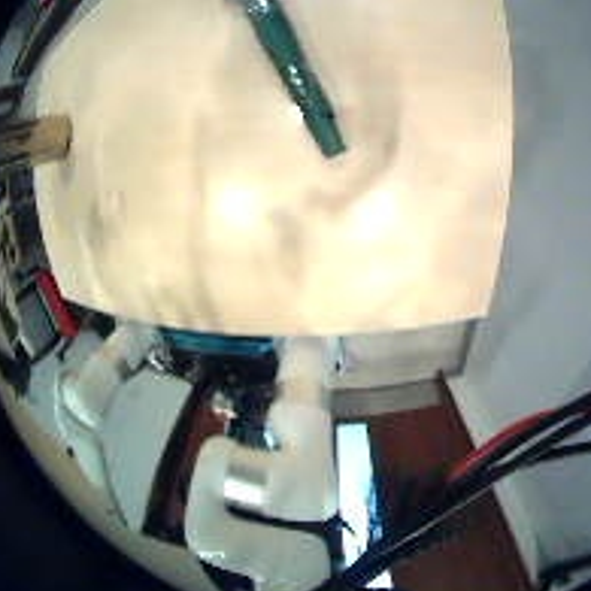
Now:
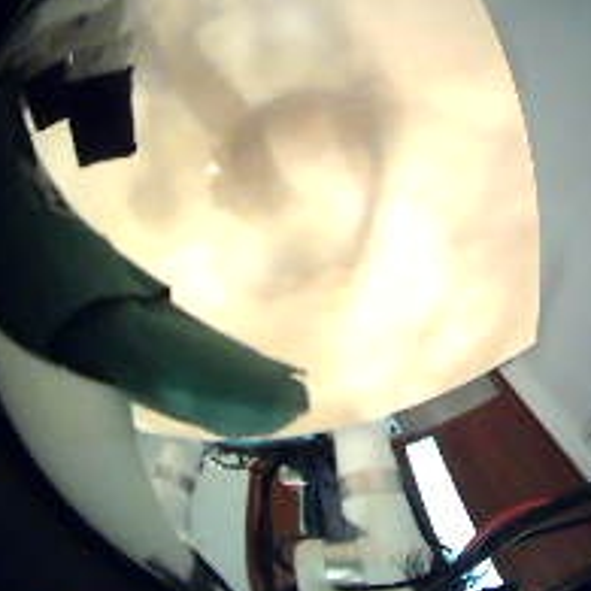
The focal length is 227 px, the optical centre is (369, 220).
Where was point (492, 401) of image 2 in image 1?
[429, 408]
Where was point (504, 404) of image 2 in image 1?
[441, 413]
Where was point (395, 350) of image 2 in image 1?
[365, 262]
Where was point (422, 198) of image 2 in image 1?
[420, 142]
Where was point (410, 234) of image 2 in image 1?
[404, 165]
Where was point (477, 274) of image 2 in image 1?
[446, 219]
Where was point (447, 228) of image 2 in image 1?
[432, 172]
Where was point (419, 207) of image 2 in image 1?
[416, 148]
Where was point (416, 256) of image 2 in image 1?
[404, 184]
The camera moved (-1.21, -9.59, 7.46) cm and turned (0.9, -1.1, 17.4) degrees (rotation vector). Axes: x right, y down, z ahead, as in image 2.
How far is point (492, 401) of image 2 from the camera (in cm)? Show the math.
Match in image 1: (429, 408)
Lens distortion: too large to triangulate
Estimated depth ≈ 113.0 cm
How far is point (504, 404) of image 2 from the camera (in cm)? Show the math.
Match in image 1: (441, 413)
Lens distortion: too large to triangulate
Estimated depth ≈ 106.0 cm
